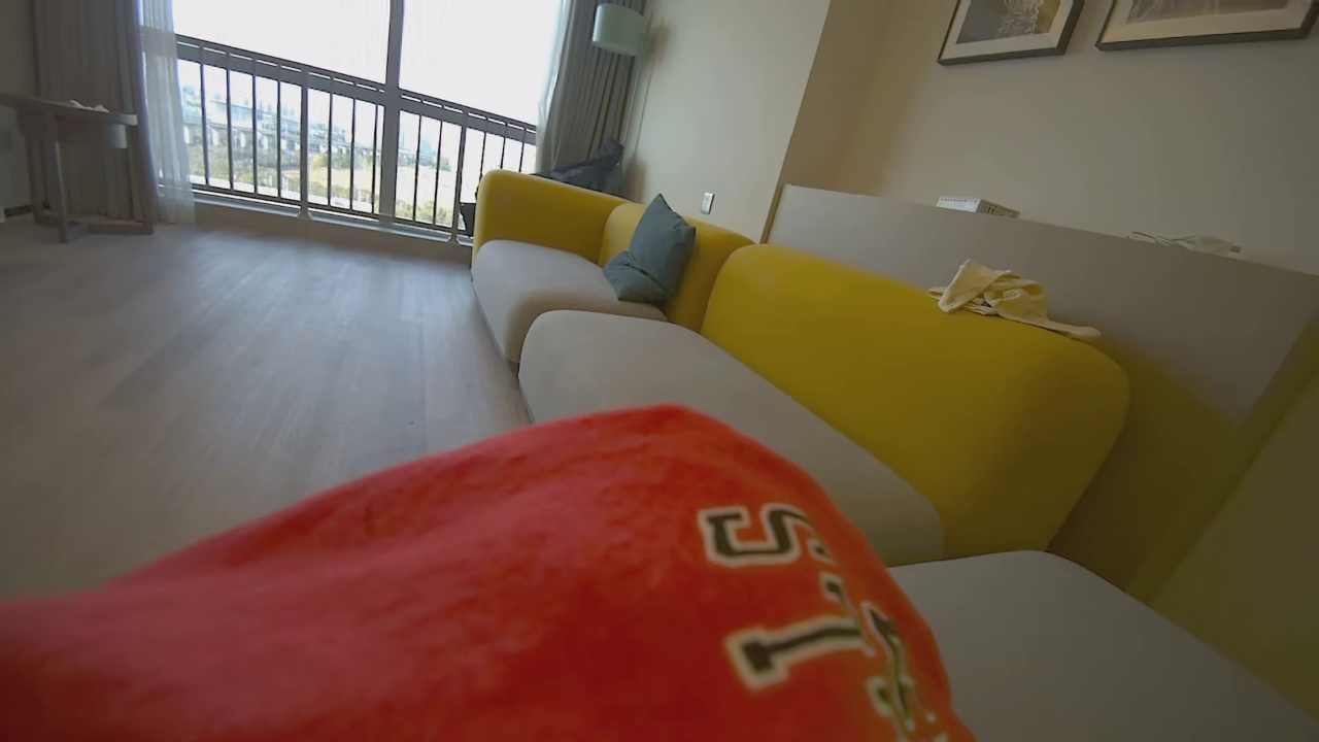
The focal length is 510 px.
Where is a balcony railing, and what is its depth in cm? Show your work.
Position in the image: (285, 132)
Endpoints: (331, 211), (361, 78)
Apparent span = √((361 - 331)² + (211 - 78)²) = 136 px
Real span ≈ 75.1 cm
Depth = focal length · real span / apparent span = 510 · 75.1 / 136 = 281.6 cm
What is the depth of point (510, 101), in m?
3.067
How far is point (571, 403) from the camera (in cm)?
105.4
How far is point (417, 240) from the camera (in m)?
3.086
